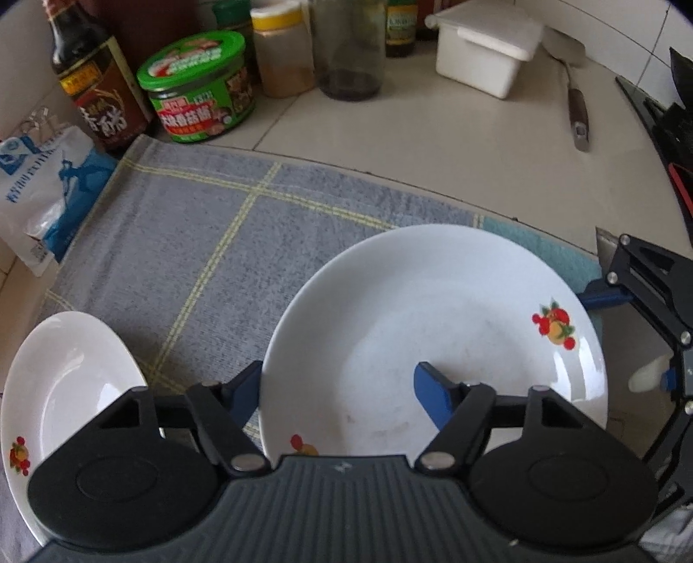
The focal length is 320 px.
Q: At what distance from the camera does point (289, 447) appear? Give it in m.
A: Its depth is about 0.123 meters.
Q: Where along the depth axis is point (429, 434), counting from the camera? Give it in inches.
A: The camera is 5.4 inches from point (429, 434).
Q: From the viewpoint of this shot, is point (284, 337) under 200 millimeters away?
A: Yes.
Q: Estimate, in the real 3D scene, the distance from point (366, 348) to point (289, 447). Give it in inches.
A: Around 2.3 inches, point to point.
